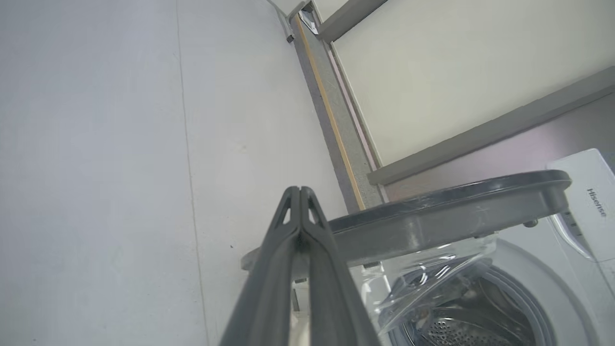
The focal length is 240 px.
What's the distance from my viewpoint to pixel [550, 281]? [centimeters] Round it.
41 centimeters
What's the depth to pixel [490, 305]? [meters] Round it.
0.47 meters
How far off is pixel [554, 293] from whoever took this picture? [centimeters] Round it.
41 centimeters
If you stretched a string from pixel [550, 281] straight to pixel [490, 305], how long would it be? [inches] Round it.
5 inches
